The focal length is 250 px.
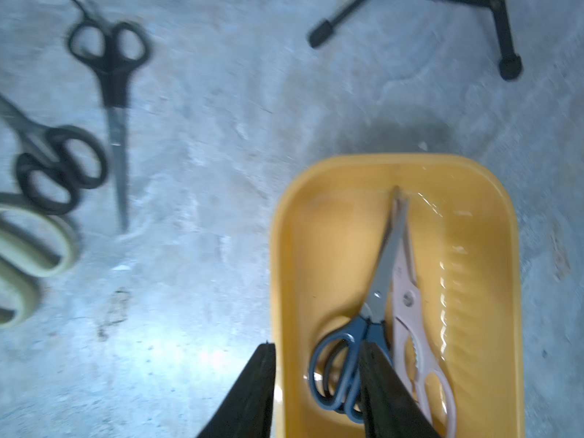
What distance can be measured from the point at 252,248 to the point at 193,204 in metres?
0.060

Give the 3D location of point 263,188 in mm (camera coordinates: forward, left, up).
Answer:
(216, 24, 25)

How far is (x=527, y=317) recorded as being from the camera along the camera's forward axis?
229mm

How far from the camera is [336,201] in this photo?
0.209 m

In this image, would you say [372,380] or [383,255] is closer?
[372,380]

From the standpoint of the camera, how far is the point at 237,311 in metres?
0.217

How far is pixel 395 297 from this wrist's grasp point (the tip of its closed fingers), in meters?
0.128

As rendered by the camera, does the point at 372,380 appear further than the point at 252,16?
No

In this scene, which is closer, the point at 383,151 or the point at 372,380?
the point at 372,380

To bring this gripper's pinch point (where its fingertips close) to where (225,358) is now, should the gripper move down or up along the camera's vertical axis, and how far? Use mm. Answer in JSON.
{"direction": "down", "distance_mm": 62}

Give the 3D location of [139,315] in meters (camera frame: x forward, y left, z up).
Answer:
(0.212, 0.123, -0.073)

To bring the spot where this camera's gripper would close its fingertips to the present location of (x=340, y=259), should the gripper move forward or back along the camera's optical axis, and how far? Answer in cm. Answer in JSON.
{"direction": "forward", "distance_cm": 11.6}

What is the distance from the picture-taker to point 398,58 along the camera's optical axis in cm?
21.8

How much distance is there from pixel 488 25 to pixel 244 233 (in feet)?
0.972

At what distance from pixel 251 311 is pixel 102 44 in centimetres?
23.1

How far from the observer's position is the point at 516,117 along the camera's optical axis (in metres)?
0.225

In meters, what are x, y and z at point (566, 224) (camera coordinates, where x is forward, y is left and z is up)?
(0.233, -0.288, -0.006)

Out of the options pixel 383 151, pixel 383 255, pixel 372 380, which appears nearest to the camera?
pixel 372 380

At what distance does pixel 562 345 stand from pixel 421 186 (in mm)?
229

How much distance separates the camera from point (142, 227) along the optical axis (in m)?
0.211

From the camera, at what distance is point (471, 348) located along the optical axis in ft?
0.589

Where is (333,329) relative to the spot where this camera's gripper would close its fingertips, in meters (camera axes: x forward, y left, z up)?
(0.116, -0.028, -0.040)

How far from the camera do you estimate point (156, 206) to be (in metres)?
0.211

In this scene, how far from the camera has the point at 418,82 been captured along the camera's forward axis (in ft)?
0.720

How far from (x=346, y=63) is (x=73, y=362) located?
0.321 meters

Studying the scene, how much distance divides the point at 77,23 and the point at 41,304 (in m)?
0.202

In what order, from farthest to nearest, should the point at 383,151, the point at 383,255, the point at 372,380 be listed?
the point at 383,151 > the point at 383,255 > the point at 372,380
